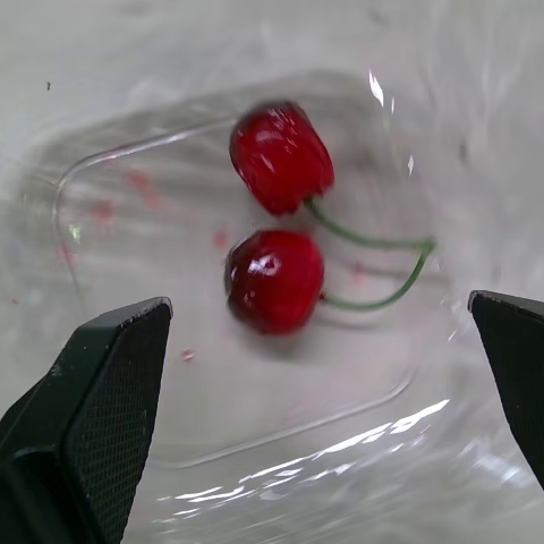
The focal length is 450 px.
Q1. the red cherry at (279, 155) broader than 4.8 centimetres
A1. No

